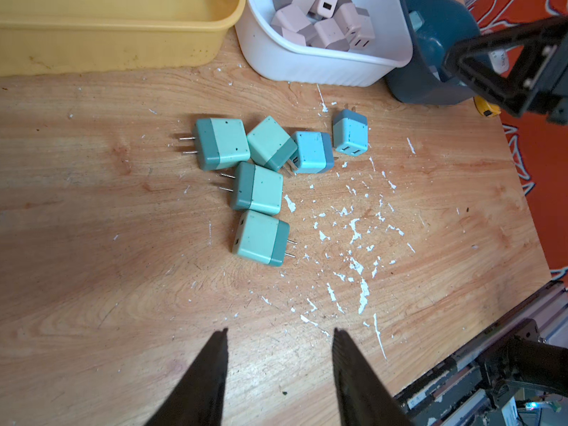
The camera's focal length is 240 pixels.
Hit the yellow tub at pixel (137,33) sideways toward the nearest side edge of the frame. Which way is that, left or right?
Left.
After spinning the image a half circle, would the yellow tub at pixel (137,33) lie right or left of centre?
Right.
